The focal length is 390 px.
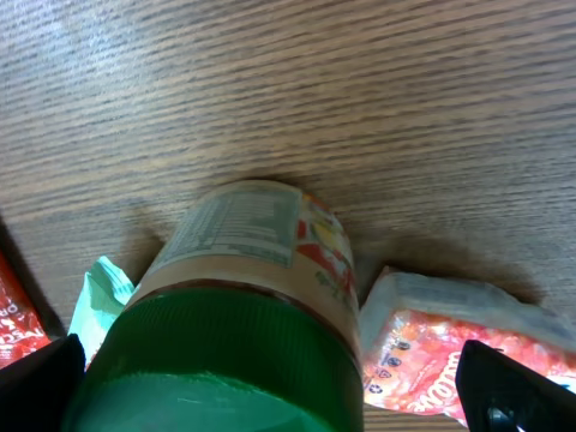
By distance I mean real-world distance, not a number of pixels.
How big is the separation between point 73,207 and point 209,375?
0.391 feet

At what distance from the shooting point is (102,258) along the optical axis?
162 mm

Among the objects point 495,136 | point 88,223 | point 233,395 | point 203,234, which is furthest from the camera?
point 88,223

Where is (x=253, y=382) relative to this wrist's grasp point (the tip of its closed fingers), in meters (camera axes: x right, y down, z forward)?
(-0.001, -0.006, -0.028)

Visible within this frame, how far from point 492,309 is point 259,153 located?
96 millimetres

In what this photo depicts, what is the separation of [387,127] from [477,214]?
4.6 centimetres

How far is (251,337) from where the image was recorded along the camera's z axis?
74mm

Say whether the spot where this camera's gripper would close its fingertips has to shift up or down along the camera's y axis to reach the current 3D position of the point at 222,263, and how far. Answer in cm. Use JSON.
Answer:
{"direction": "up", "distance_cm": 2.3}

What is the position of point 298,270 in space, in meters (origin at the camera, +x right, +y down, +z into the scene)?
(0.002, 0.013, 0.095)

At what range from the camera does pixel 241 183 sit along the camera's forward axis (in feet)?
0.454

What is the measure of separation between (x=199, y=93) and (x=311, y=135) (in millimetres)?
40

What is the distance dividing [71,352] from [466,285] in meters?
0.130

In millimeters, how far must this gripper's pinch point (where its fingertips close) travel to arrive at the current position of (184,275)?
29

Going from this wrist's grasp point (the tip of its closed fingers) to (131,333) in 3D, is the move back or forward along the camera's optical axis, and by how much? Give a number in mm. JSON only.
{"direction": "back", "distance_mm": 17}

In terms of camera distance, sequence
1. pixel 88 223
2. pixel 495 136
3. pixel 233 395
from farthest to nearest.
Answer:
pixel 88 223, pixel 495 136, pixel 233 395

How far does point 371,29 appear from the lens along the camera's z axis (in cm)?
11.5

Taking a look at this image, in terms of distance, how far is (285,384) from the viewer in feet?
0.225

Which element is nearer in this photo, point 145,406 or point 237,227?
point 145,406

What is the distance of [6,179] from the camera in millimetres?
151

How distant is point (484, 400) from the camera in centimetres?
8.5

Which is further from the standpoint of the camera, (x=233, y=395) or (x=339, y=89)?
(x=339, y=89)

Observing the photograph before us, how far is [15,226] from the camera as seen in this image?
0.162 metres

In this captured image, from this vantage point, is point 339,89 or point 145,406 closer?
point 145,406

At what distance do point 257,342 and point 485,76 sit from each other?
10.2 cm

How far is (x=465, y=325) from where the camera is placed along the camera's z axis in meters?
0.127

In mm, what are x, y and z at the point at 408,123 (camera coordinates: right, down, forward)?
(39, -30, 127)

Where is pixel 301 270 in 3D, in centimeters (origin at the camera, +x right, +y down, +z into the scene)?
(0.3, 1.3, 9.6)
